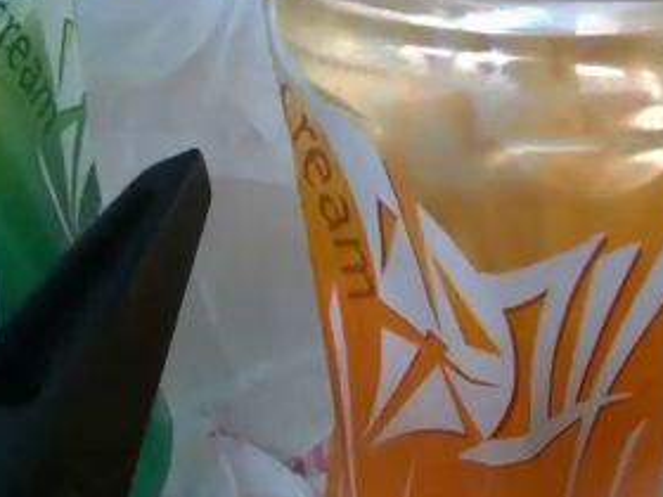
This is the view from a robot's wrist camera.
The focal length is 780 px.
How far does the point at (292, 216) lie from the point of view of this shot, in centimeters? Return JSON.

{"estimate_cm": 33.2}

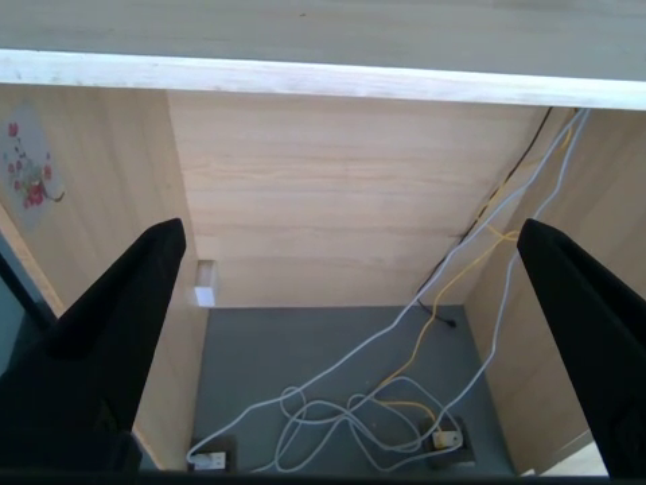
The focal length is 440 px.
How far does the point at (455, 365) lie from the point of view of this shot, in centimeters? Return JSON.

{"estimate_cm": 129.2}

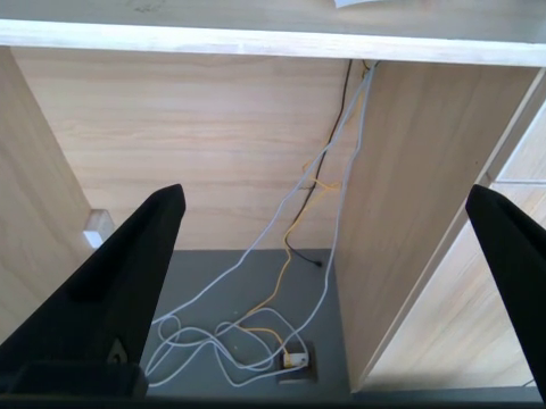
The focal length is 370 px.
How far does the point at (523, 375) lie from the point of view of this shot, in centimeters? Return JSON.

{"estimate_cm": 89.3}

